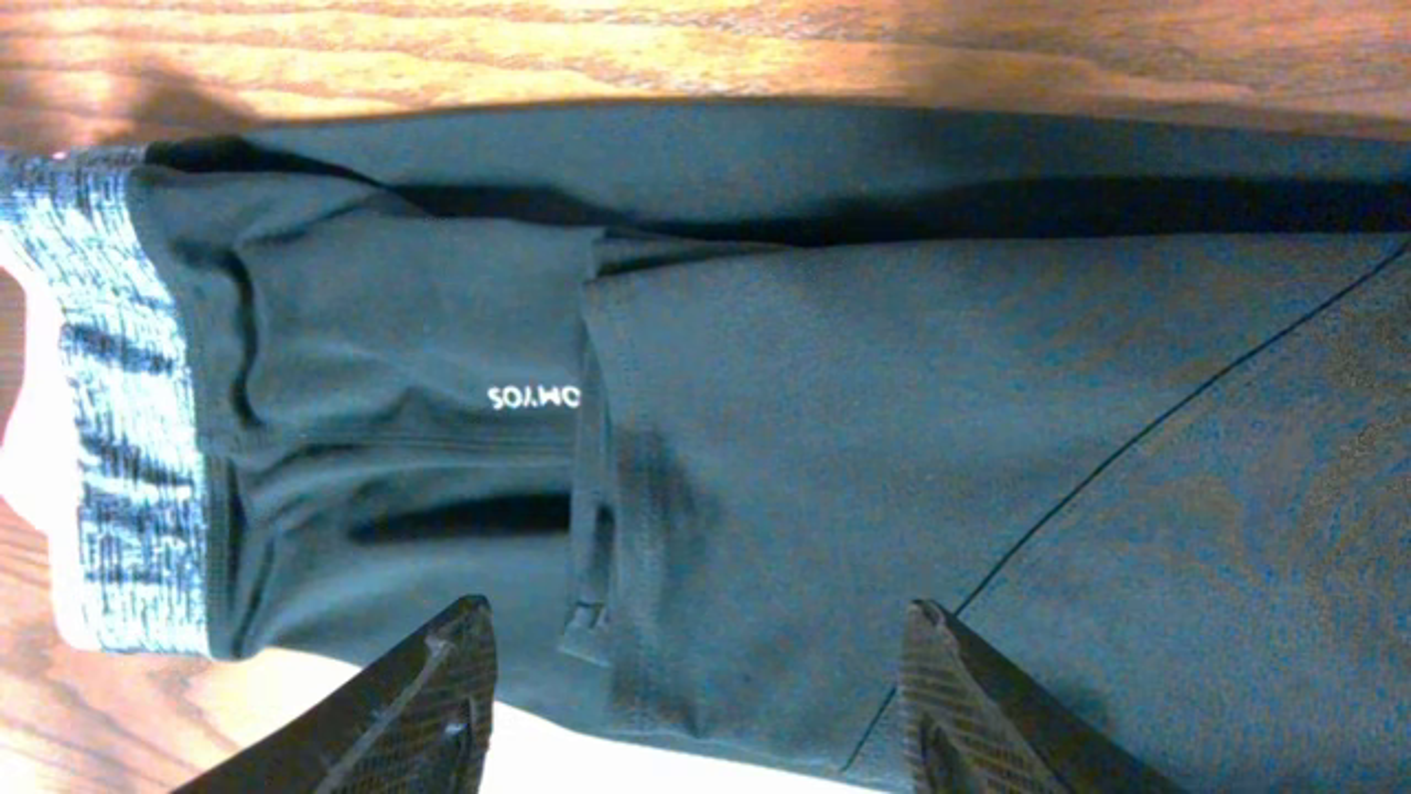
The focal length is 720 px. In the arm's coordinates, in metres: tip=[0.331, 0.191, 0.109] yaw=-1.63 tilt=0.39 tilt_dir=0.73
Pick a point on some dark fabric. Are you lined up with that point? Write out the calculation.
Dark fabric: at (878, 316)
Where the gripper would land: (817, 455)
Error right in the picture ~ 0.015 m
Error up in the picture ~ 0.040 m
Picture right, in the arm's axes = (cos(yaw), sin(yaw)) = (cos(-1.63), sin(-1.63)) = (-0.059, -0.998)
Picture up, in the arm's axes = (-sin(yaw), cos(yaw)) = (0.998, -0.059)
Move = error right * picture right + error up * picture up = 0.015 * (-0.059, -0.998) + 0.040 * (0.998, -0.059) = (0.039, -0.017) m
New position = tip + move = (0.331, 0.191) + (0.039, -0.017) = (0.370, 0.174) m
Distance to move = sqrt(0.039**2 + (-0.017)**2) = 0.043 m
Lined up (within 0.02 m)? 0.043 >= 0.02, so no
